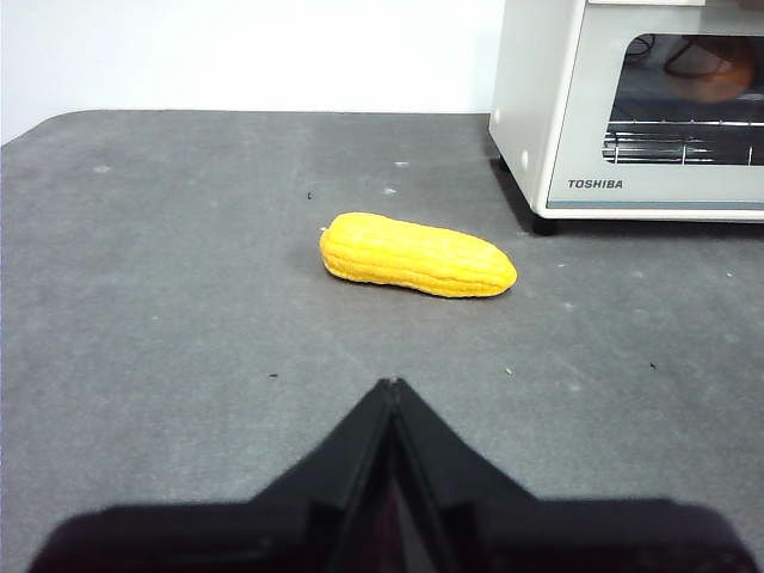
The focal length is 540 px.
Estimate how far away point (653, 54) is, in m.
0.354
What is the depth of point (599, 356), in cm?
32.1
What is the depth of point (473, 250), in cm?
35.4
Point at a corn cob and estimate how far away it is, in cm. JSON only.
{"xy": [418, 253], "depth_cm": 35.4}
